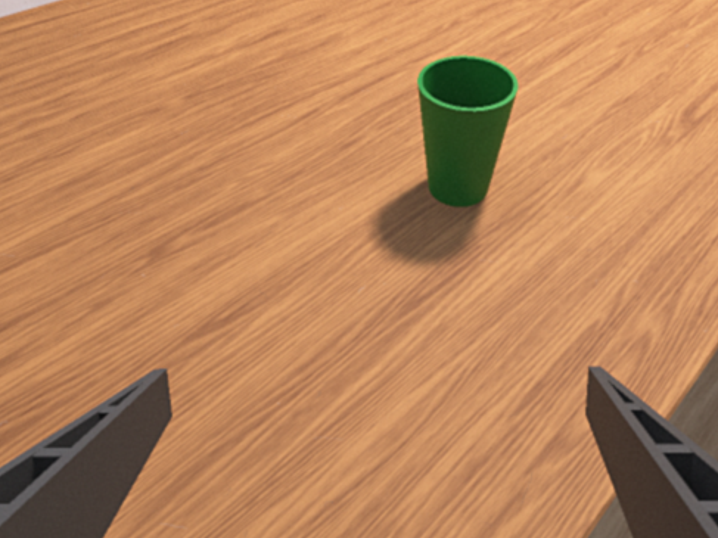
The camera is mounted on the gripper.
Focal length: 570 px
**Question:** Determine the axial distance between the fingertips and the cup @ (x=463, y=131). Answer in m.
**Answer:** 0.232m

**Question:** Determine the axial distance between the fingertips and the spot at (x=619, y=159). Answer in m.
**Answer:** 0.329m

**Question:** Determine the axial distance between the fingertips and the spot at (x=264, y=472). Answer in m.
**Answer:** 0.115m

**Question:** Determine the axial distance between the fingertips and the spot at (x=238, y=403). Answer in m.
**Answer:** 0.146m

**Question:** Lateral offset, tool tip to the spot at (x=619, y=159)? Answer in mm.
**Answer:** 174mm right

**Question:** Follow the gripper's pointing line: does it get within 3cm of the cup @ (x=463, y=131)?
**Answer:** no

